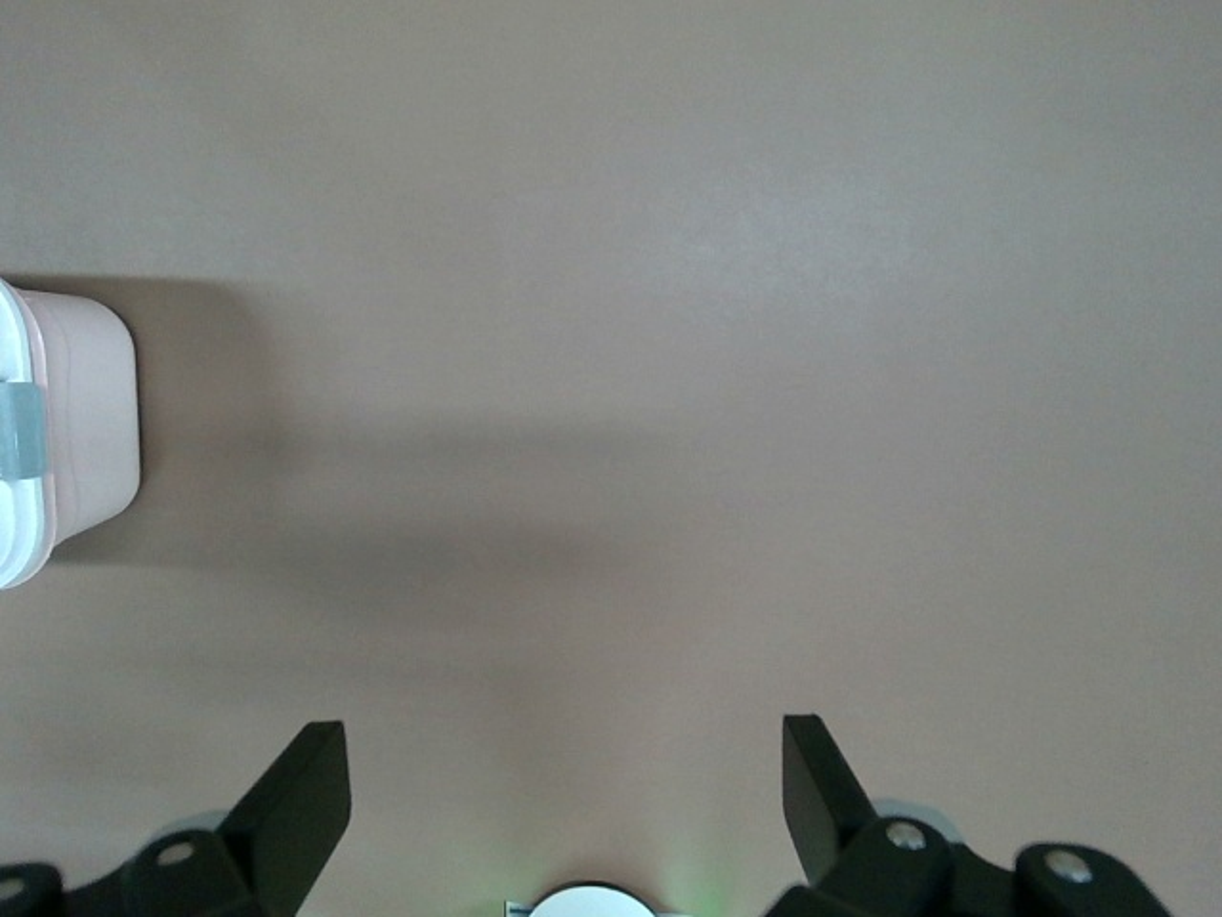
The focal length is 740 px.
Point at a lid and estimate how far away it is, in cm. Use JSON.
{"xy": [27, 520], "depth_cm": 51.6}
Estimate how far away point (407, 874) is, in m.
0.737
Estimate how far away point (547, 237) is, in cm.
60.8
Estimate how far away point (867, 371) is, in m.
0.612
